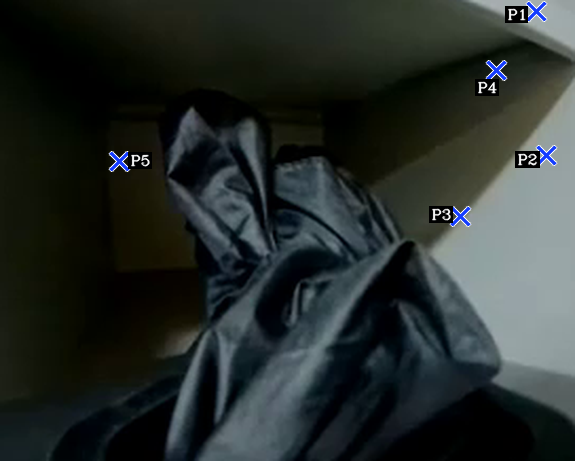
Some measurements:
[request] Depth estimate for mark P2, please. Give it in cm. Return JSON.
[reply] {"estimate_cm": 14.7}
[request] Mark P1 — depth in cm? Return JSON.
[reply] {"estimate_cm": 9.9}
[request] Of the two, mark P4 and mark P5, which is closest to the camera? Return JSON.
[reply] {"estimate": "mark P4"}
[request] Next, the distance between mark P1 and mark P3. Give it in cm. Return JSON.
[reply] {"estimate_cm": 14.9}
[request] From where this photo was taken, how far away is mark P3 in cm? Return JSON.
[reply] {"estimate_cm": 21.9}
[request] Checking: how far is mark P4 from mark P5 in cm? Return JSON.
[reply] {"estimate_cm": 37.9}
